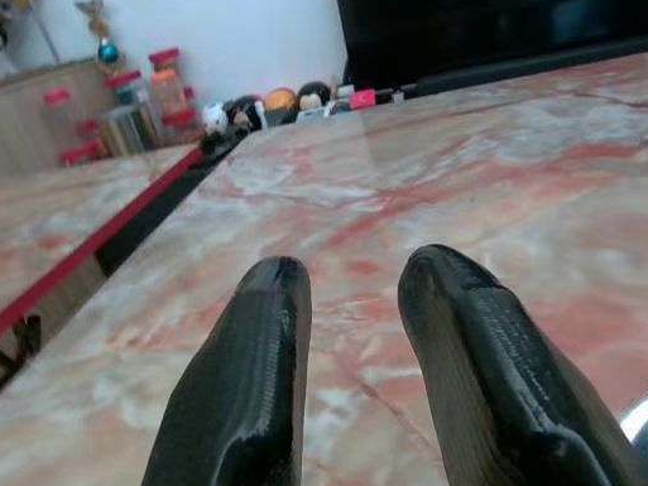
**Question:** How far is the point at (456, 118) from where the picture was taken? Give it in millimeters. Number only.
**Answer:** 672

**Question:** How far is the point at (475, 375) to the point at (545, 73)? Give it in millimeters. Number only.
**Answer:** 819

**Question:** The point at (613, 107) further away than the point at (532, 86)?
**Answer:** no

**Question:** Can you tell how far the point at (110, 443) is from the camera? Give it in millimeters. Number only.
**Answer:** 287

